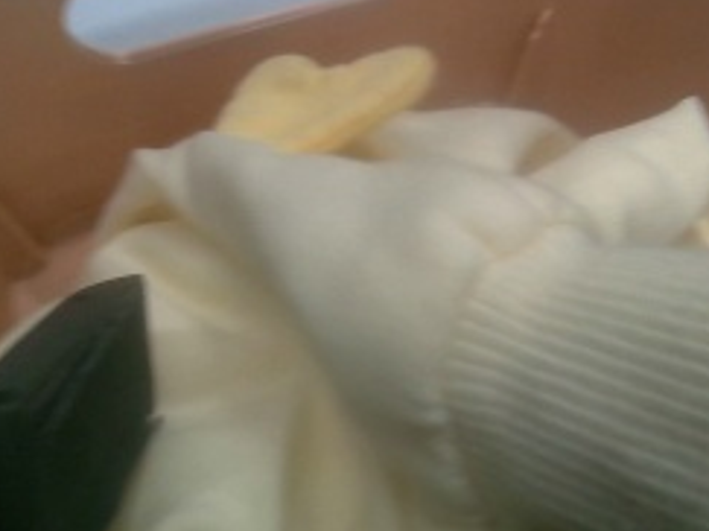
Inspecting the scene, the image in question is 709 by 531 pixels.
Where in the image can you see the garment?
(360, 261)

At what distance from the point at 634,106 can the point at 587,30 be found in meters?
0.024

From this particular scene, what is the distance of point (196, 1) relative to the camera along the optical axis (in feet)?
0.775

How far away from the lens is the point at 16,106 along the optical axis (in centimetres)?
15.0

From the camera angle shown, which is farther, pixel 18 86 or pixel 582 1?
pixel 582 1

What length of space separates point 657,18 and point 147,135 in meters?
0.135

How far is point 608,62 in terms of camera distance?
0.175m

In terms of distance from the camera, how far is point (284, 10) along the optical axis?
0.542ft

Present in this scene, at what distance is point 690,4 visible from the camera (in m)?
0.146

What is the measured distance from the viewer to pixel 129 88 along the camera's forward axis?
16.2 centimetres

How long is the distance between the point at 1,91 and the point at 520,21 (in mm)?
138

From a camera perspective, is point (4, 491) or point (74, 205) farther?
point (74, 205)

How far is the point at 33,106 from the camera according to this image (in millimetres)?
152

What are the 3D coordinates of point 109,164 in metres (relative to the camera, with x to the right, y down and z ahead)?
(-0.071, -0.029, 0.180)

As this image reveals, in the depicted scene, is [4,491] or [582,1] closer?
[4,491]

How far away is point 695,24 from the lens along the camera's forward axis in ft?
0.478

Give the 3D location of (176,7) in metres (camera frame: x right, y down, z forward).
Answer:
(-0.067, -0.097, 0.234)

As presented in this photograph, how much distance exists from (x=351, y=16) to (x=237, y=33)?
3.1 cm
